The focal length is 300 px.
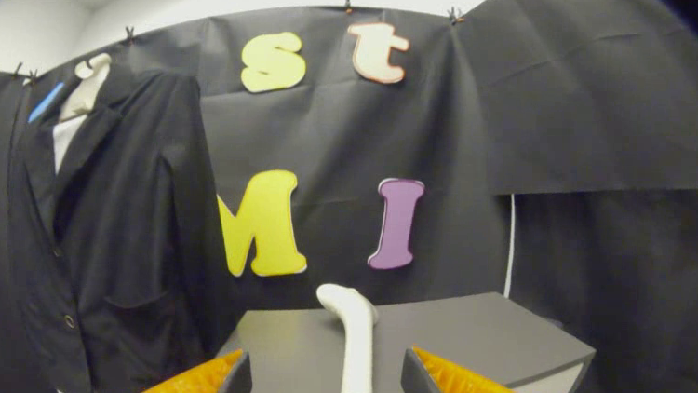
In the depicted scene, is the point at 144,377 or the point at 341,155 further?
the point at 341,155

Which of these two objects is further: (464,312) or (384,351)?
(464,312)

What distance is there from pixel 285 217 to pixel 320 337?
0.449m

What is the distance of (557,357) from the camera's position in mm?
280

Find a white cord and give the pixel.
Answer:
[511, 241]

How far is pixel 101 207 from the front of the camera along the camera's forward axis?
300 mm

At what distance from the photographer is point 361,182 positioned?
860 millimetres

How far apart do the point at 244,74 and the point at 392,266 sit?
0.828 meters

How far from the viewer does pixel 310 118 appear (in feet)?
2.775

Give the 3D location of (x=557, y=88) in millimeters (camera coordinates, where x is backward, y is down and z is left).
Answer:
(-558, -336, -519)

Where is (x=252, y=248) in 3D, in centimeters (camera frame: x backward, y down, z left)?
(-78.8, 15.9, 26.6)

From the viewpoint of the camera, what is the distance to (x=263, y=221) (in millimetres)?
794

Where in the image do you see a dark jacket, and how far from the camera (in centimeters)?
[119, 233], 30.3 centimeters

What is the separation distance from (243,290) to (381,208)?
19.23 inches

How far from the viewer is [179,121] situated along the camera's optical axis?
365mm

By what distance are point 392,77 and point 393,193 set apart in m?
0.425

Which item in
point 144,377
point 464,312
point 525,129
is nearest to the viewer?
point 144,377

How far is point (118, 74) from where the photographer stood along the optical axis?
0.341 metres

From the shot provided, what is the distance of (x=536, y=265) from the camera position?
75.7 centimetres
